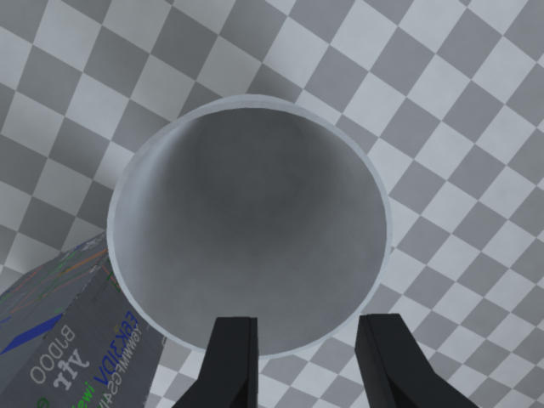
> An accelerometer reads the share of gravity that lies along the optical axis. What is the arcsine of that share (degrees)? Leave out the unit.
70
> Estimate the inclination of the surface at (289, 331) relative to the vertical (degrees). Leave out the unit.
0
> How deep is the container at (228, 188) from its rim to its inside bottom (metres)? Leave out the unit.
0.122
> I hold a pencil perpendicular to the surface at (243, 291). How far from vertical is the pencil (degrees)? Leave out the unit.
89
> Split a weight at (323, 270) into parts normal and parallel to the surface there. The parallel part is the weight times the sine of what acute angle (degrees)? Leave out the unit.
89
